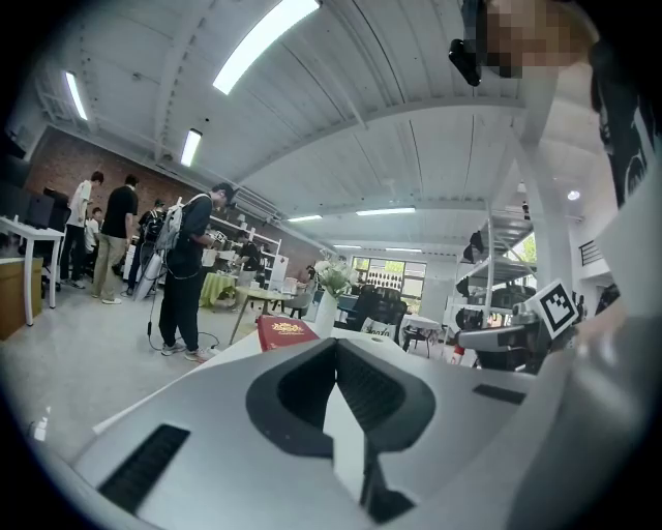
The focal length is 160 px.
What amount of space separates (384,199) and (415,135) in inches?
65.01

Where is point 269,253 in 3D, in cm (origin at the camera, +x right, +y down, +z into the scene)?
(-196.3, -33.0, 457.1)

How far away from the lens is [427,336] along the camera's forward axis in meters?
2.454

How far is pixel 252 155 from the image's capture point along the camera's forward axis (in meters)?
2.372

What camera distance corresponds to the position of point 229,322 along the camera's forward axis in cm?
221.3

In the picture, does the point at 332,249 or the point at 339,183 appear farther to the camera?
the point at 332,249

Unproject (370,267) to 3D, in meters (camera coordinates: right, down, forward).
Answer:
(1.269, 0.127, 5.261)

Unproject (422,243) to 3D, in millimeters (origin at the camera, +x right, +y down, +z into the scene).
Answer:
(2678, -608, 4333)

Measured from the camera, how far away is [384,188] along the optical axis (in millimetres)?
2796

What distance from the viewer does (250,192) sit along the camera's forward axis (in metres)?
3.476

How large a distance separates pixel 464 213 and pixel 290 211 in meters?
4.662

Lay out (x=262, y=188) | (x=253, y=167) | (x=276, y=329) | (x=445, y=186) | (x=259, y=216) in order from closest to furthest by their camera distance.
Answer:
(x=276, y=329) < (x=445, y=186) < (x=253, y=167) < (x=262, y=188) < (x=259, y=216)

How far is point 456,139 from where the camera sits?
1.309 m

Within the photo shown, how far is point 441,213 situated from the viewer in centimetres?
298.7

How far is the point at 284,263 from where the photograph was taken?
16.260ft

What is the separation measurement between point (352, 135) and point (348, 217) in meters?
2.530

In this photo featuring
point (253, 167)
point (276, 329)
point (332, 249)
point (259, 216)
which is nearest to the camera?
point (276, 329)

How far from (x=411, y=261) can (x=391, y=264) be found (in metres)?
0.724

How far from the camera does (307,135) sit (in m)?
1.860

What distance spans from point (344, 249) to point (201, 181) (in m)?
4.630

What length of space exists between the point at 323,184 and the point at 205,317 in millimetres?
3299

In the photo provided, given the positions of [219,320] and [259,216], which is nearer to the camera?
[219,320]

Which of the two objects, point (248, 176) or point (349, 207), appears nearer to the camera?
point (248, 176)
